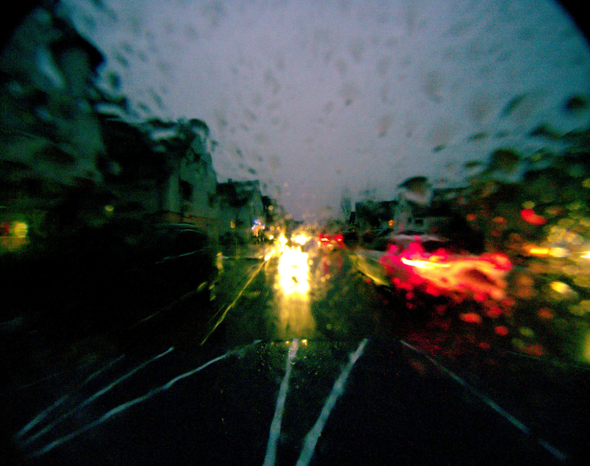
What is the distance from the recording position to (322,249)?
54.4ft

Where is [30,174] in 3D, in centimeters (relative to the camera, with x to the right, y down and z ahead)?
(-595, -136, 464)

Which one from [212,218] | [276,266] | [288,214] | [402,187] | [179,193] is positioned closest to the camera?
[276,266]

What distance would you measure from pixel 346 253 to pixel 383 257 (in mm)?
10643

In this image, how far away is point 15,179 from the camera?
14.4ft

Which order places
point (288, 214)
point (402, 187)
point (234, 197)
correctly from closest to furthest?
point (234, 197)
point (402, 187)
point (288, 214)

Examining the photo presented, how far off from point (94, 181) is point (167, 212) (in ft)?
17.0

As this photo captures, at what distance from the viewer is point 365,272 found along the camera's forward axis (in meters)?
6.53

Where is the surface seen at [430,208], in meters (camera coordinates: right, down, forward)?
(22.32, -4.43, 34.52)

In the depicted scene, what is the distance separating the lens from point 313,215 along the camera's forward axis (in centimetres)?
6929

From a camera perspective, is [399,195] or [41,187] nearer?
[41,187]

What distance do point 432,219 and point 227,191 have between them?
34182 millimetres

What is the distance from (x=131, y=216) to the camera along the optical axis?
473 inches

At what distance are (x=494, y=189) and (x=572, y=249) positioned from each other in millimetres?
3584

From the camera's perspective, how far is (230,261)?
38.9 ft

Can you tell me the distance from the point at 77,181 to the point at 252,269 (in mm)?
6631

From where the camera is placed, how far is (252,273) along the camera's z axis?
28.9 ft

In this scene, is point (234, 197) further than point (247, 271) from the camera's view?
Yes

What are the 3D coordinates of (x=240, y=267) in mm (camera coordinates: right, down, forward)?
(-2697, 1583, 10083)

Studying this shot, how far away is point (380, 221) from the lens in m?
52.0

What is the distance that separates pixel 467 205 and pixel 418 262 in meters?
5.96

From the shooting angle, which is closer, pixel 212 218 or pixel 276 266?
pixel 276 266

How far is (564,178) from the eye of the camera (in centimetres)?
1706
